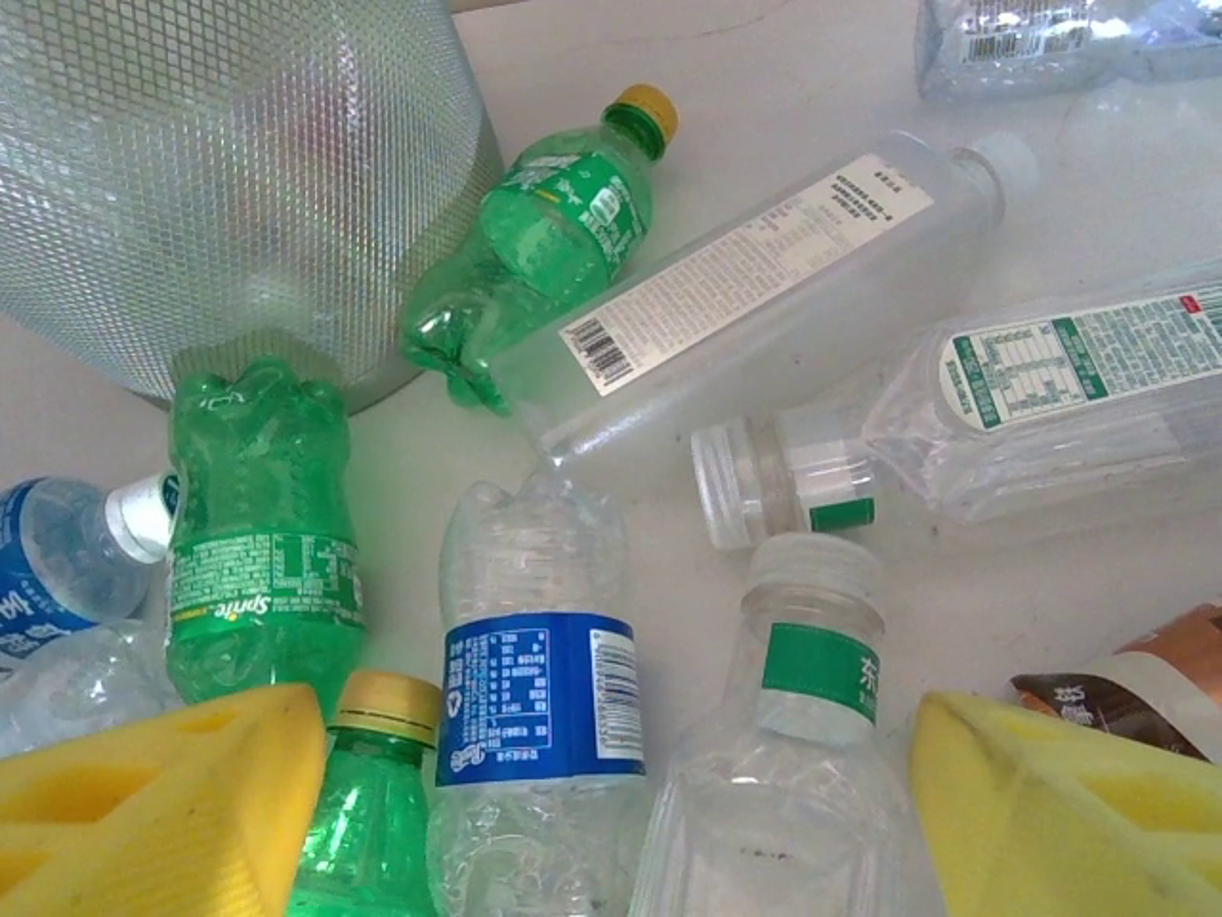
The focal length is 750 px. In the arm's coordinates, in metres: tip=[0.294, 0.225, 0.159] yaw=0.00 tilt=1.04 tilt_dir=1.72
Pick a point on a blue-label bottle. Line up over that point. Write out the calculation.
Blue-label bottle: pixel (535, 707)
Spot straight below the gripper: (708, 813)
Error right in the picture ≈ -0.042 m
Error up in the picture ≈ 0.025 m
Picture right, in the arm's axes = (cos(yaw), sin(yaw)) = (cos(0.00), sin(0.00)) = (1.000, 0.000)
Picture up, in the arm's axes = (-sin(yaw), cos(yaw)) = (0.000, 1.000)
Move = error right × picture right + error up × picture up = -0.042 × (1.000, 0.000) + 0.025 × (0.000, 1.000) = (-0.042, 0.025) m
New position = tip + move = (0.294, 0.225) + (-0.042, 0.025) = (0.252, 0.250) m
Distance to move = √((-0.042)² + 0.025²) = 0.049 m
Lined up already (within 0.02 m)? 0.049 ≥ 0.02, so no
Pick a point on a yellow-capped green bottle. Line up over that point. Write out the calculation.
Yellow-capped green bottle: pixel (373, 803)
Spot straight below the gripper: (708, 813)
Error right in the picture ≈ -0.092 m
Error up in the picture ≈ 0.006 m
Picture right, in the arm's axes = (cos(yaw), sin(yaw)) = (cos(0.00), sin(0.00)) = (1.000, 0.000)
Picture up, in the arm's axes = (-sin(yaw), cos(yaw)) = (0.000, 1.000)
Move = error right × picture right + error up × picture up = -0.092 × (1.000, 0.000) + 0.006 × (0.000, 1.000) = (-0.092, 0.006) m
New position = tip + move = (0.294, 0.225) + (-0.092, 0.006) = (0.202, 0.231) m
Distance to move = √((-0.092)² + 0.006²) = 0.092 m
Lined up already (within 0.02 m)? 0.092 ≥ 0.02, so no
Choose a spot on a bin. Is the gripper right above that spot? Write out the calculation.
Bin: pixel (230, 172)
Spot straight below the gripper: (708, 813)
Error right in the picture ≈ -0.126 m
Error up in the picture ≈ 0.171 m
Picture right, in the arm's axes = (cos(yaw), sin(yaw)) = (cos(0.00), sin(0.00)) = (1.000, 0.000)
Picture up, in the arm's axes = (-sin(yaw), cos(yaw)) = (0.000, 1.000)
Move = error right × picture right + error up × picture up = -0.126 × (1.000, 0.000) + 0.171 × (0.000, 1.000) = (-0.126, 0.171) m
New position = tip + move = (0.294, 0.225) + (-0.126, 0.171) = (0.168, 0.396) m
Distance to move = √((-0.126)² + 0.171²) = 0.212 m
Lined up (within 0.02 m)? 0.212 ≥ 0.02, so no
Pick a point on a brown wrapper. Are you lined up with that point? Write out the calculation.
Brown wrapper: pixel (1127, 698)
Spot straight below the gripper: (708, 813)
Error right in the picture ≈ 0.098 m
Error up in the picture ≈ 0.024 m
Picture right, in the arm's axes = (cos(yaw), sin(yaw)) = (cos(0.00), sin(0.00)) = (1.000, 0.000)
Picture up, in the arm's axes = (-sin(yaw), cos(yaw)) = (0.000, 1.000)
Move = error right × picture right + error up × picture up = 0.098 × (1.000, 0.000) + 0.024 × (0.000, 1.000) = (0.098, 0.024) m
New position = tip + move = (0.294, 0.225) + (0.098, 0.024) = (0.392, 0.249) m
Distance to move = √(0.098² + 0.024²) = 0.101 m
Lined up (within 0.02 m)? 0.101 ≥ 0.02, so no
